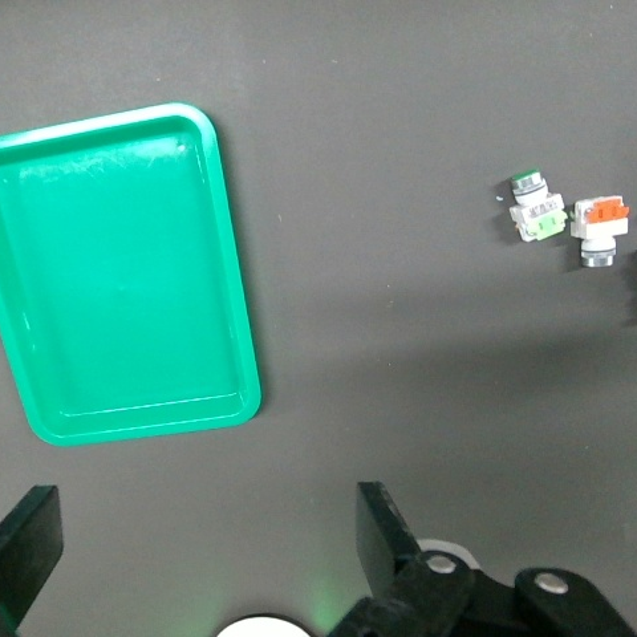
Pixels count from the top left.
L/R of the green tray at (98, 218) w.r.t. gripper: left
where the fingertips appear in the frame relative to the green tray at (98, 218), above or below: below
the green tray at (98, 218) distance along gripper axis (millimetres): 384
